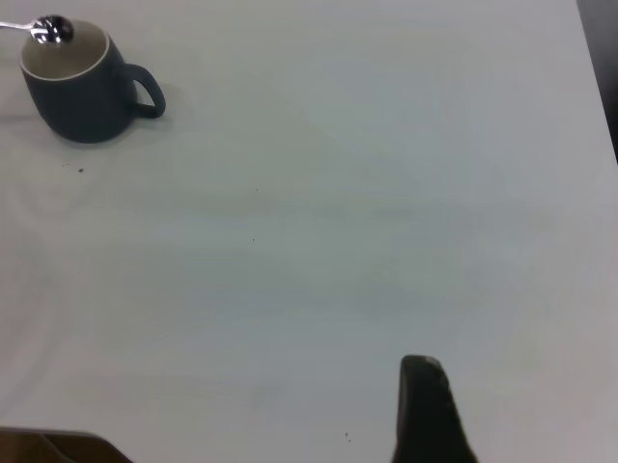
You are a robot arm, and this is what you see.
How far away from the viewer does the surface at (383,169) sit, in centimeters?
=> 56.7 cm
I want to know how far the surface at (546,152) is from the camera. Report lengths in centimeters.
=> 57.2 cm
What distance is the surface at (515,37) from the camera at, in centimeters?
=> 65.0 cm
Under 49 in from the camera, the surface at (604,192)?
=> yes
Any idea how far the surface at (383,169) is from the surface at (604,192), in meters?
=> 0.203 m
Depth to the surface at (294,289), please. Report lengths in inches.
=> 19.9 in
